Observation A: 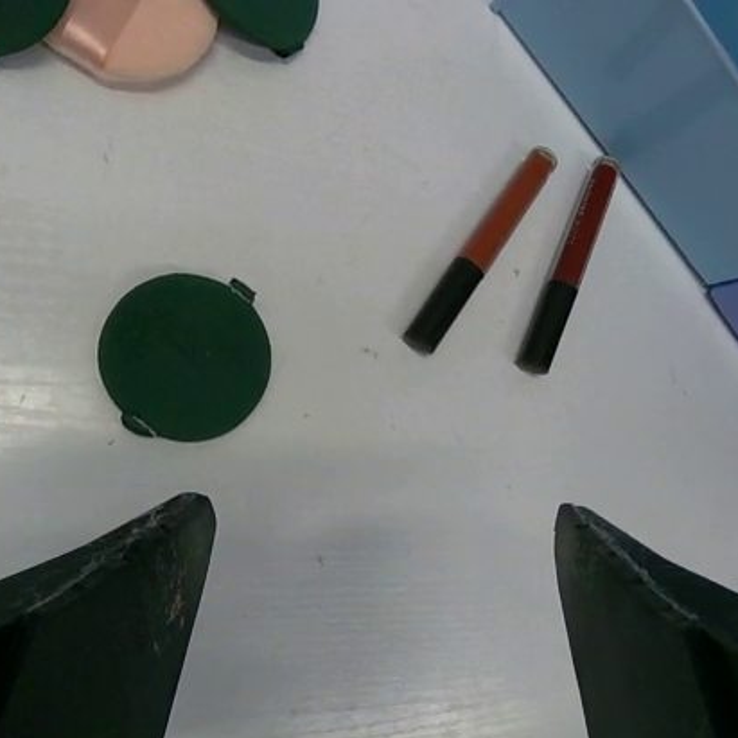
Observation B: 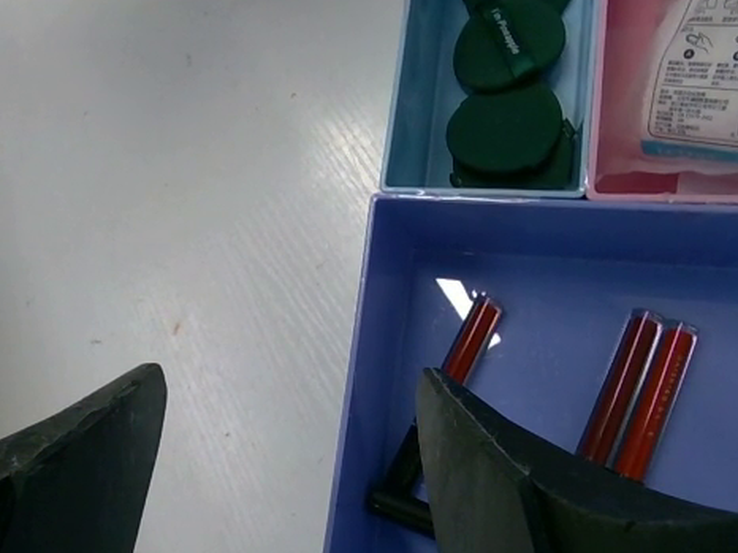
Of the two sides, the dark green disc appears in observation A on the left.
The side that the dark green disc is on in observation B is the right.
